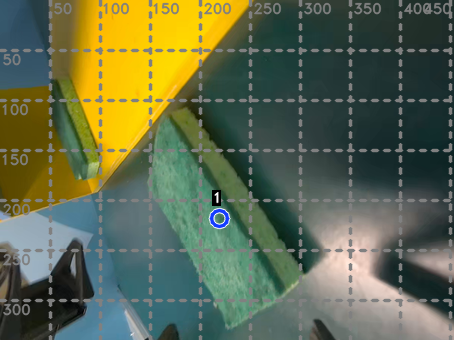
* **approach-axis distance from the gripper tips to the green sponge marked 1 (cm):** 5
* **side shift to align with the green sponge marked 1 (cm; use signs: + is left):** 1
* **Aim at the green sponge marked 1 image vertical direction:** up
